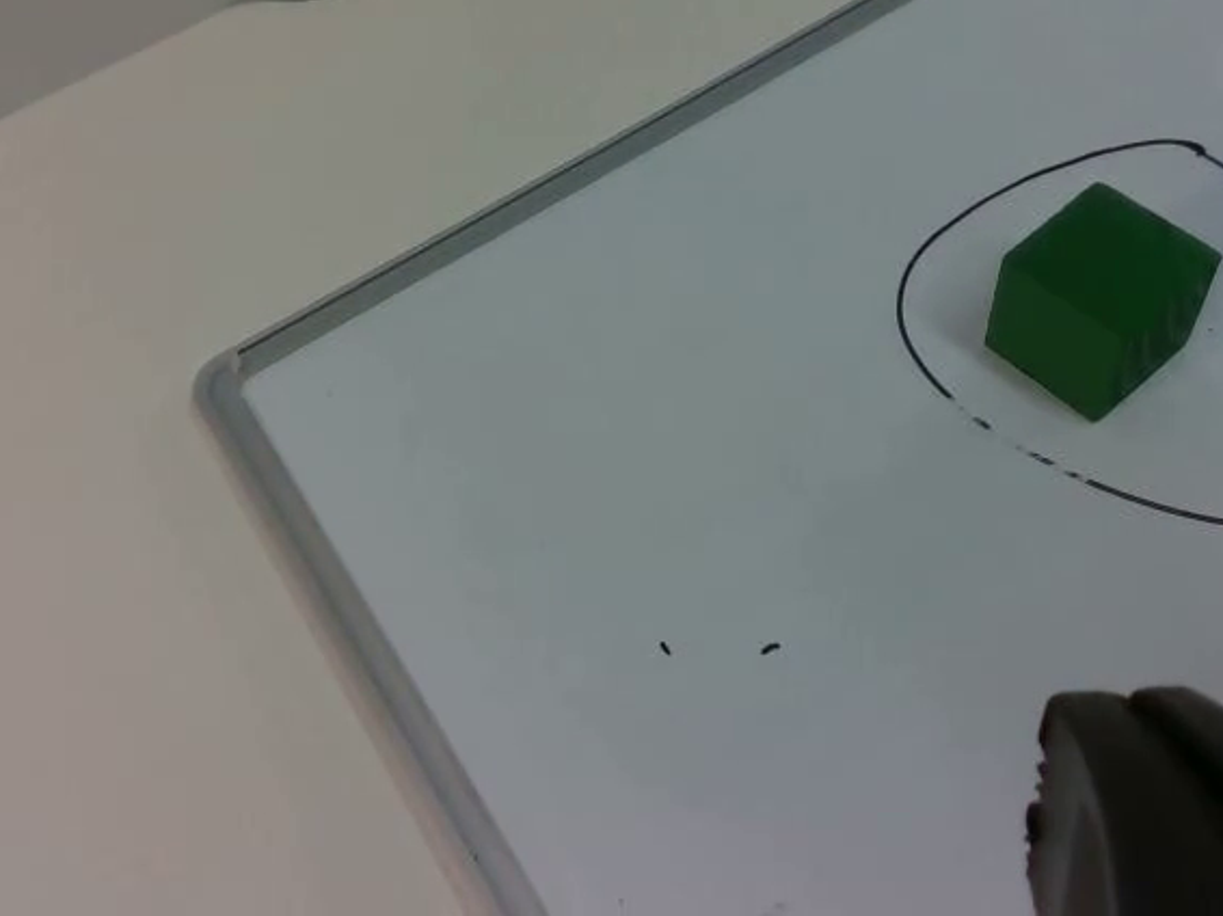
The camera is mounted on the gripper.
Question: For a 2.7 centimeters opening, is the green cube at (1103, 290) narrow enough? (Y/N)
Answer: N.

